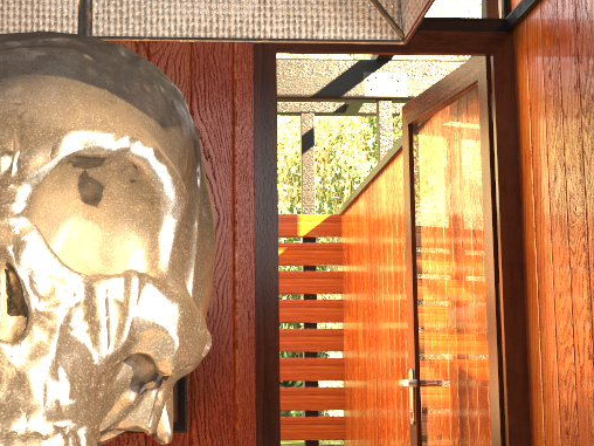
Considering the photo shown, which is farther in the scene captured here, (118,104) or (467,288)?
(467,288)

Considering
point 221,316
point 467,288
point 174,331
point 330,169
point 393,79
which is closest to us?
point 174,331

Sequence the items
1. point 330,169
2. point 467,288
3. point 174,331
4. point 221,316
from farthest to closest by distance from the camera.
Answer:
point 330,169, point 467,288, point 221,316, point 174,331

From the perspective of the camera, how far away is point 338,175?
1160 cm

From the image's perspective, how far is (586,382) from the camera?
247 centimetres

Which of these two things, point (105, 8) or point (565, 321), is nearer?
point (105, 8)

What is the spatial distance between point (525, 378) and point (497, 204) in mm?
489

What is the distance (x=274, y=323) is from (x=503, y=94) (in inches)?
36.5

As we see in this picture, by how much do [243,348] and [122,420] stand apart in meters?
2.50

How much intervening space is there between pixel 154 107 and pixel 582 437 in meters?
2.33

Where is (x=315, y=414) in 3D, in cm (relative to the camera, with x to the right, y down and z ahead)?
(10, 112, 606)

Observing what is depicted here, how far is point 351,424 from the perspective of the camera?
5829 mm

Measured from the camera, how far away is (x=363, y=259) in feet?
18.0

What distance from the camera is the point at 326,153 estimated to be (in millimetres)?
10598

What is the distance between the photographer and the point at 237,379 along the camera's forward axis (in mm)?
2791

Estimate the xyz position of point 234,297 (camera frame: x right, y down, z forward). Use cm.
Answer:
(-17, 21, 283)

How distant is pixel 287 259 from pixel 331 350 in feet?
1.95

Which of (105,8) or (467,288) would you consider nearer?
(105,8)

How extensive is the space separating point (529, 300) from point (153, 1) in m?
2.48

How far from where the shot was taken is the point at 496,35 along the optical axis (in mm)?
3020

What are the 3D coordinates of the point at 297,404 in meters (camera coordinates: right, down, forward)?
(0.00, 1.05, 6.01)

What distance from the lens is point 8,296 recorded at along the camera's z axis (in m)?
0.29

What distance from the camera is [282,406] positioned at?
6.00m
